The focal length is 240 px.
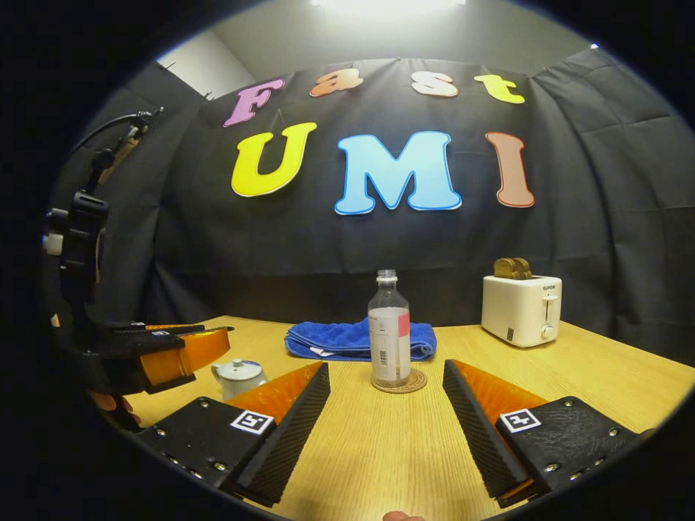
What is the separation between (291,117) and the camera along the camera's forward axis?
2.521 ft

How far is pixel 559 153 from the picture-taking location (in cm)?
50.3

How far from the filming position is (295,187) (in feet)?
2.415

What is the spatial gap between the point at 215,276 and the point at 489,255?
96.1cm

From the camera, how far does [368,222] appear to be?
26.29 inches

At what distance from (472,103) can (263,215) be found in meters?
0.914

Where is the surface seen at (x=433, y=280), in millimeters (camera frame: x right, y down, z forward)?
(238, 63, 614)

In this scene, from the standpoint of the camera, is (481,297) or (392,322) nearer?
(392,322)

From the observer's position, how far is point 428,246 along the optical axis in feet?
2.035

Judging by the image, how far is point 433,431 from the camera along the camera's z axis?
0.181 meters

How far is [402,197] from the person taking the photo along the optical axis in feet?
2.117

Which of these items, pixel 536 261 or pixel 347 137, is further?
pixel 347 137

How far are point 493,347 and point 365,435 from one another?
1.181 ft

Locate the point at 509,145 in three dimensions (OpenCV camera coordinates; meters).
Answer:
(0.530, -0.462, 0.560)

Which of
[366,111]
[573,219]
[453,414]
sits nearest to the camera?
[453,414]

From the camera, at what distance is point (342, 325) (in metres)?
0.558

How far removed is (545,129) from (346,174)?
32.68 inches

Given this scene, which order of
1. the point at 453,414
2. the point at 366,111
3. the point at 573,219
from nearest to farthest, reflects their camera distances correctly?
1. the point at 453,414
2. the point at 573,219
3. the point at 366,111

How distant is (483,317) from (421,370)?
11.51 inches

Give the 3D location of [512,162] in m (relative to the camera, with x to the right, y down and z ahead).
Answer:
(0.523, -0.380, 0.559)

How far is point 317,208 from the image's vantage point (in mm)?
711

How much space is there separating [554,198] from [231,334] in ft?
3.768
